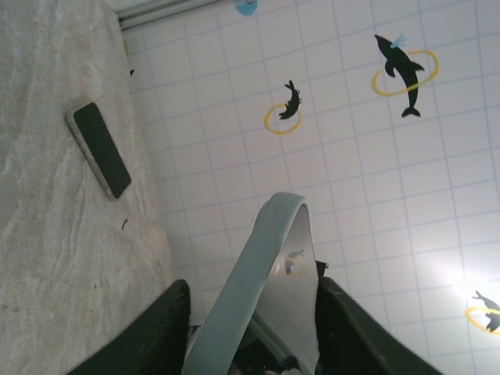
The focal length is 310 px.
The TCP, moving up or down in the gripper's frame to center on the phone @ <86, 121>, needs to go 4.4 cm down.
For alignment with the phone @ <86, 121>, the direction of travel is left.
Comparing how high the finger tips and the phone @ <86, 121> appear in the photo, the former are lower.
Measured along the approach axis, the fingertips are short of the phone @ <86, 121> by 36.8 cm.
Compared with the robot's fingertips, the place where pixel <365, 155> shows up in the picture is higher.
